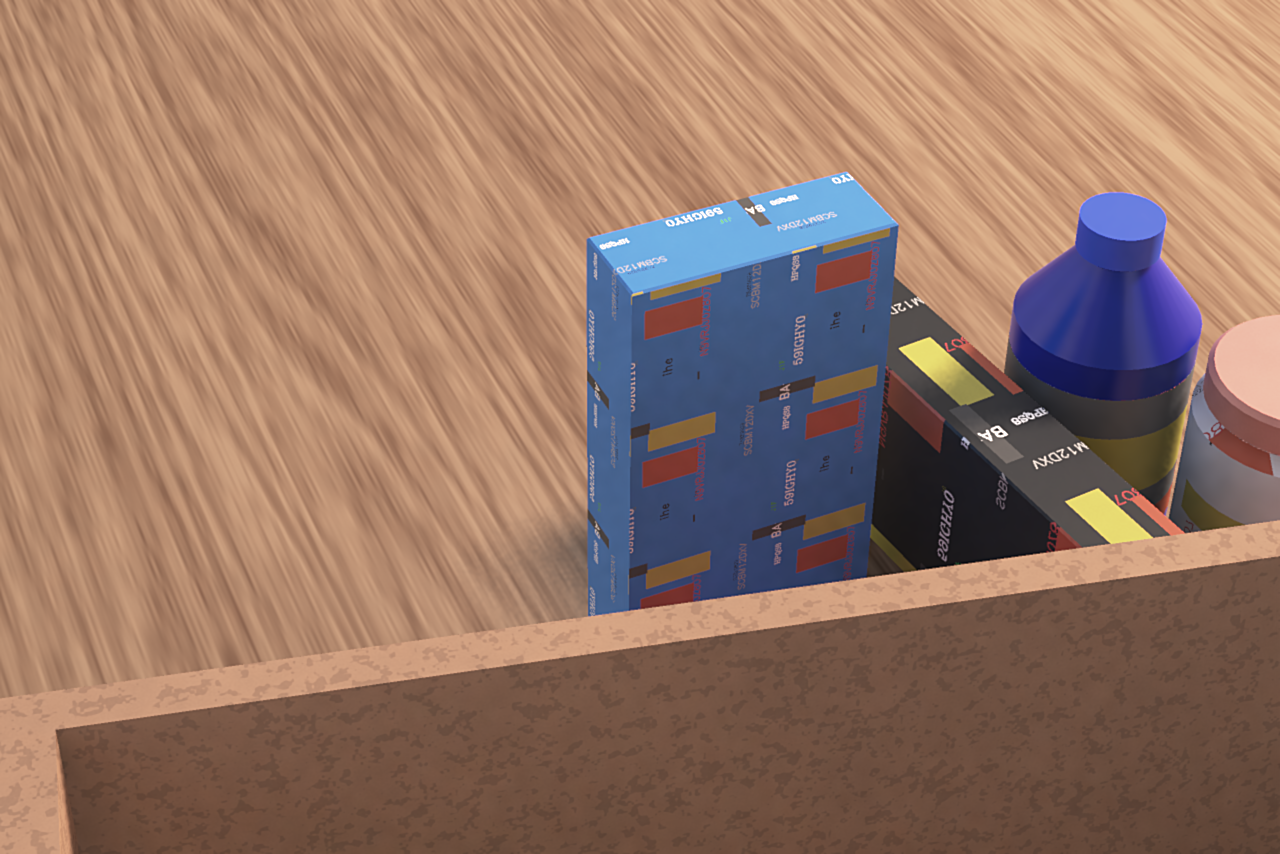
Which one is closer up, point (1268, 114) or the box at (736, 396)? box at (736, 396)
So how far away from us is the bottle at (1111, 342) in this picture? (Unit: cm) 84.8
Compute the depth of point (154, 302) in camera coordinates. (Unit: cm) 103.6
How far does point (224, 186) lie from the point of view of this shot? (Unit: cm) 110.6
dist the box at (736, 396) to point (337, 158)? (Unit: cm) 38.5
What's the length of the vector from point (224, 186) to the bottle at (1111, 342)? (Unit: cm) 44.4
